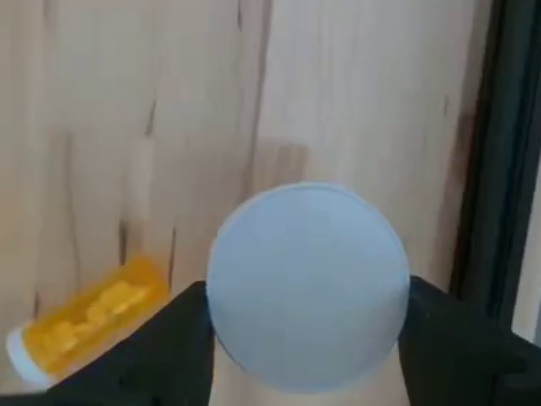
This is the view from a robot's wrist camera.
How wide is the white cap at column 307, row 288 where the fingers would close on it?
A: 11 mm
B: 21 mm
C: 41 mm
C
How far into the scene is the white cap at column 307, row 288, counting from the camera?
A: 136 mm
B: 197 mm
C: 94 mm
C
